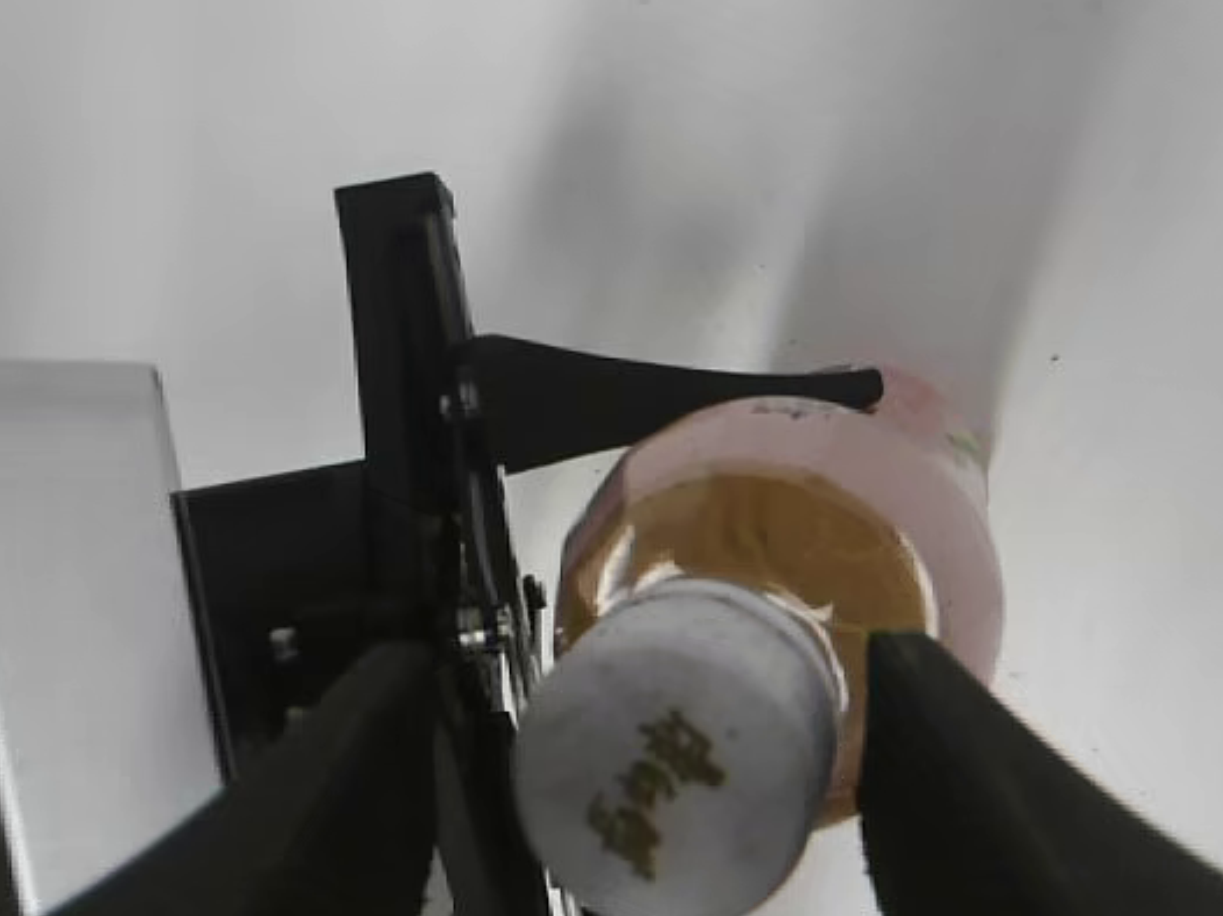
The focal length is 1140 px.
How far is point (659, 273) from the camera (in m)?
0.325
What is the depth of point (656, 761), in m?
0.107
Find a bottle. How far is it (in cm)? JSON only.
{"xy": [773, 531], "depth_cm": 14.5}
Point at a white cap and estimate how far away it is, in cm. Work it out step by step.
Position in the image: (680, 735)
Edge pixels: (531, 706), (820, 802)
Size in the image = sqrt((820 - 531)^2 + (802 - 706)^2) = 305 px
Physical size ≈ 2.9 cm
Depth = focal length * physical size / size in the image = 1140 * 2.9 / 305 = 10.8 cm
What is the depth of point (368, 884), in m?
0.097
